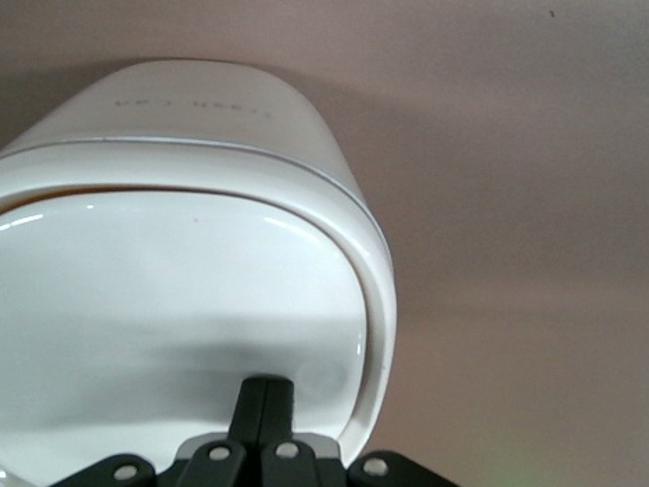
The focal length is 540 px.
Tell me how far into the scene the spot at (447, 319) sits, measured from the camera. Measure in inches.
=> 12.8
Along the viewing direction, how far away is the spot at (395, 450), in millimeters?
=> 381
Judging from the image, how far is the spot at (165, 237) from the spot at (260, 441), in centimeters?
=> 5.1
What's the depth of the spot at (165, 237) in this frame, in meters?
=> 0.124
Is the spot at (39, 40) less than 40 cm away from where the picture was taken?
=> yes
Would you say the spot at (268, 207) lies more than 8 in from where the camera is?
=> no
